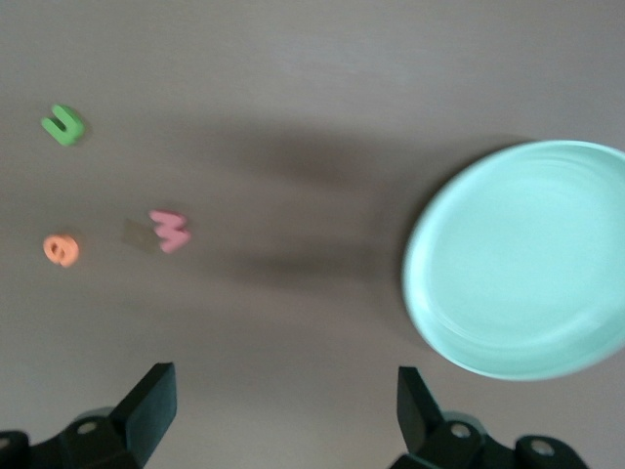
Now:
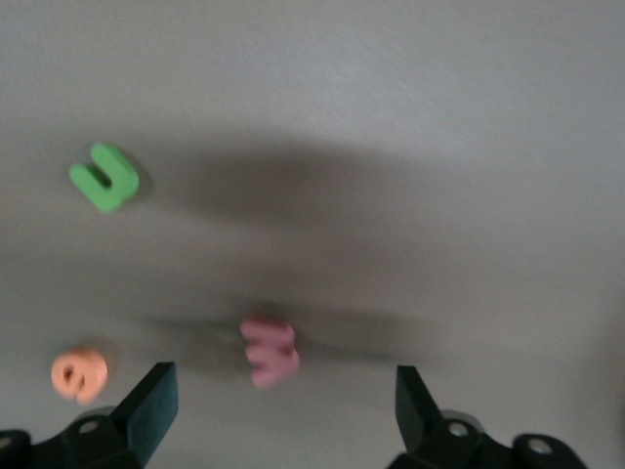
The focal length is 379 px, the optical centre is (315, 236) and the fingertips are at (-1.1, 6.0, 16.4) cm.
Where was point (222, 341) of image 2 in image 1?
[143, 225]
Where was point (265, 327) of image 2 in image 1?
[165, 215]
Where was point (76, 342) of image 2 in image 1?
[57, 229]
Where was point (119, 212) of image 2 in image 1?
[72, 145]
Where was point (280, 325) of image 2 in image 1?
[175, 214]
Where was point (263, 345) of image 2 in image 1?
[165, 226]
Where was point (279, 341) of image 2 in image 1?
[175, 224]
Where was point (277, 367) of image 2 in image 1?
[176, 240]
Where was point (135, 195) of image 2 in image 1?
[81, 135]
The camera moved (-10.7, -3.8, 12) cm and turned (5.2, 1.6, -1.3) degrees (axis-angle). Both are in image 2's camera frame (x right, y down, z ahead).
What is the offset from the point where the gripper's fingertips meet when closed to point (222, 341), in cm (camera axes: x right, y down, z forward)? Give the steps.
Same point in image 1: (143, 225)
Lens distortion: small
With the camera's turn undone = (143, 225) rotated by (-5.2, -1.6, 1.3) degrees = (130, 255)
Disparity in x = 130 − 222 = -92 px
Pixels from centre = 130 − 315 = -185 px
Depth = (focal length × move right − pixels from centre × move ahead) ÷ disparity = (379 × (-10.7) − (-185) × 12) ÷ (-92) = (-4055.3 − (-2220)) ÷ (-92) = -1835.3 ÷ (-92) = 19.9 cm
Right of the camera = (x − centre x) × depth ÷ focal length = (222 − 315) × 19.9 ÷ 379 = -4.9 cm
Down from the camera = (y − centre y) × depth ÷ focal length = (341 − 236) × 19.9 ÷ 379 = 5.5 cm
Offset = (right, down, depth) − fingertips = (-4.9, 5.5, 19.9) − (-1.1, 6.0, 16.4) = (-3.8, -0.5, 3.5) cm
Would closing now pinch that exact spot? no
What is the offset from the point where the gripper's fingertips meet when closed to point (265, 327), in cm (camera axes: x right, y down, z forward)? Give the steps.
Same point in image 1: (165, 215)
Lens distortion: small
With the camera's turn undone = (165, 215) rotated by (-5.2, -1.6, 1.3) degrees = (153, 246)
Disparity in x = 153 − 265 = -112 px
Pixels from centre = 153 − 315 = -162 px
Depth = (focal length × move right − pixels from centre × move ahead) ÷ disparity = (379 × (-10.7) − (-162) × 12) ÷ (-112) = (-4055.3 − (-1944)) ÷ (-112) = -2111.3 ÷ (-112) = 18.9 cm
Right of the camera = (x − centre x) × depth ÷ focal length = (265 − 315) × 18.9 ÷ 379 = -2.5 cm
Down from the camera = (y − centre y) × depth ÷ focal length = (327 − 236) × 18.9 ÷ 379 = 4.5 cm
Offset = (right, down, depth) − fingertips = (-2.5, 4.5, 18.9) − (-1.1, 6.0, 16.4) = (-1.4, -1.5, 2.5) cm
Would closing now pinch that exact spot? no
